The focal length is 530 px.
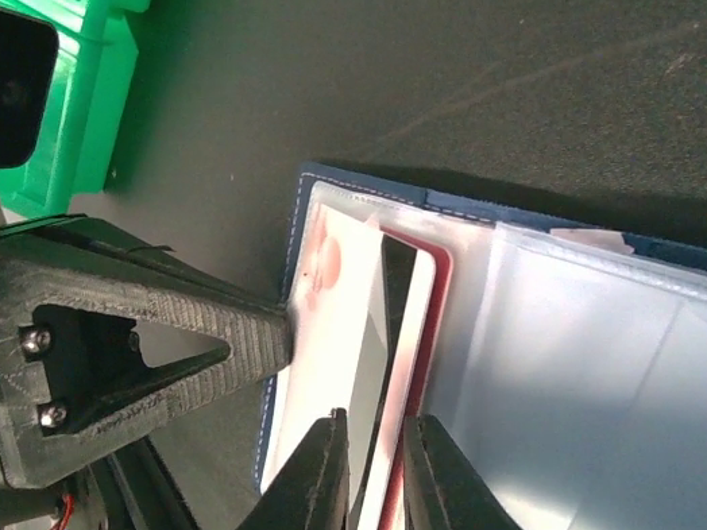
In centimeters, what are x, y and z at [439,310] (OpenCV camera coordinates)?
(1.7, 0.9, 10.7)

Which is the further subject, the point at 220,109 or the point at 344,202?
the point at 220,109

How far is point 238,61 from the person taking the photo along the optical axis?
0.190 meters

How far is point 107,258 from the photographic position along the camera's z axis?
0.141 metres

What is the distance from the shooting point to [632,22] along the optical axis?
0.269 ft

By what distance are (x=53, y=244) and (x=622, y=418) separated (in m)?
0.138

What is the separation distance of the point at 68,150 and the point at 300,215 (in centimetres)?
18.2

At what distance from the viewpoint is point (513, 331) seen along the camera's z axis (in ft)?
0.310

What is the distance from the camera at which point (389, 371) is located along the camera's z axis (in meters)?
0.113

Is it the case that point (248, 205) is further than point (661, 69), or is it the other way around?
point (248, 205)

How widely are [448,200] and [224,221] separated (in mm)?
110

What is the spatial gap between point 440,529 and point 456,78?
0.284ft

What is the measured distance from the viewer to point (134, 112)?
287 millimetres

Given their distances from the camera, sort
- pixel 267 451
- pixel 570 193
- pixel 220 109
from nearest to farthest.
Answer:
pixel 570 193 → pixel 267 451 → pixel 220 109

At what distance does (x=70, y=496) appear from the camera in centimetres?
31.7

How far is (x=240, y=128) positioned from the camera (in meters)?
0.188

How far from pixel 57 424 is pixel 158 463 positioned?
0.129 m

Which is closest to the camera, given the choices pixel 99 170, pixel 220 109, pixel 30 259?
pixel 30 259

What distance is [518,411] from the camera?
0.307 feet

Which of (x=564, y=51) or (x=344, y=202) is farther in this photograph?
(x=344, y=202)

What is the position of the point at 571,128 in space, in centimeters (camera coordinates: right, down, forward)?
(3.8, -2.4, 9.0)

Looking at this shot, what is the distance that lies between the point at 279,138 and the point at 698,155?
0.392 feet

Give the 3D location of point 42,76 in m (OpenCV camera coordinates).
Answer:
(-0.090, -0.055, 0.152)
